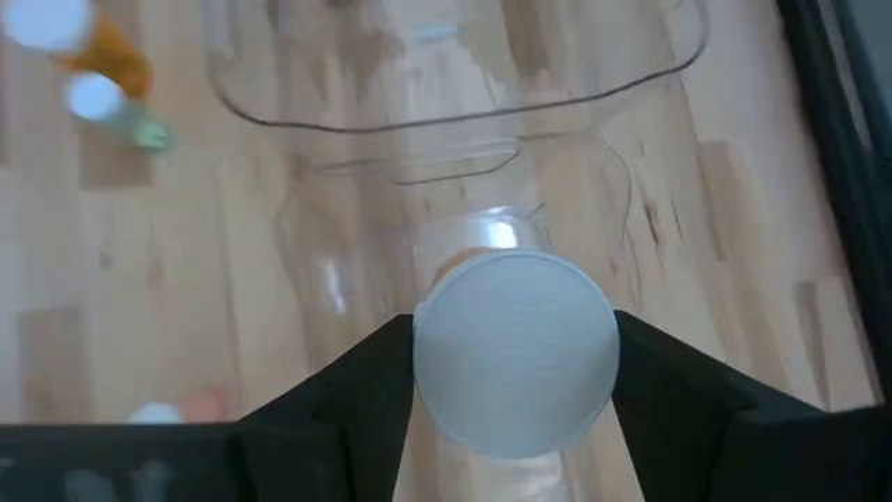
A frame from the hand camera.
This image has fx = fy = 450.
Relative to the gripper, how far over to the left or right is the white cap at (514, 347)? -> I'd say 0.3 centimetres right.
